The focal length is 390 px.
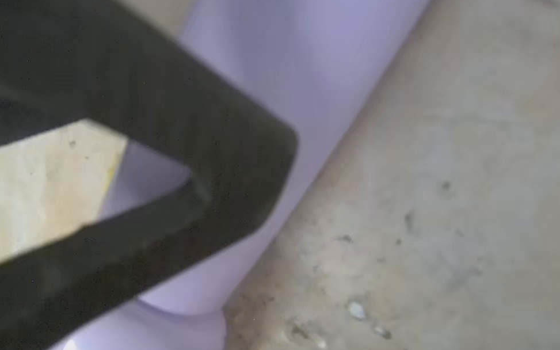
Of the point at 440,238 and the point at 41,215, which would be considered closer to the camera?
the point at 440,238

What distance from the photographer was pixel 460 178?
0.284 ft

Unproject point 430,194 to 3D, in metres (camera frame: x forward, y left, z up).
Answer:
(0.088, -0.028, -0.005)

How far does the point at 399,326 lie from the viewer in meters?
0.087

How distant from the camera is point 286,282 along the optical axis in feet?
0.312

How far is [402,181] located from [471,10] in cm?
3.1

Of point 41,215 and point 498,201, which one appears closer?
point 498,201

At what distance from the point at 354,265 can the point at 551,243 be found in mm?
32

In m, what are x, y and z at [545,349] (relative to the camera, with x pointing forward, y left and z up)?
(0.080, -0.046, -0.030)

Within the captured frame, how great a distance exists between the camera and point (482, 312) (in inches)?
3.28

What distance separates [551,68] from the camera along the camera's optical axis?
0.084 meters

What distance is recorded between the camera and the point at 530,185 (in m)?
0.083

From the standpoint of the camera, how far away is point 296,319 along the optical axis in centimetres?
9.4

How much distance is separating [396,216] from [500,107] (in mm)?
25

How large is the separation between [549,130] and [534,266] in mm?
22

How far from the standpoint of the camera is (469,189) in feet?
0.282

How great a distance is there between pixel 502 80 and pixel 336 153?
0.030 m

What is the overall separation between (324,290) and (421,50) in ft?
0.163

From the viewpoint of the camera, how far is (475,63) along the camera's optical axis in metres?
0.088

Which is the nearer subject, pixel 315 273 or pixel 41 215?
pixel 315 273

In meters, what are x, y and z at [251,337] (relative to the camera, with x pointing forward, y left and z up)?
(0.096, 0.007, -0.039)
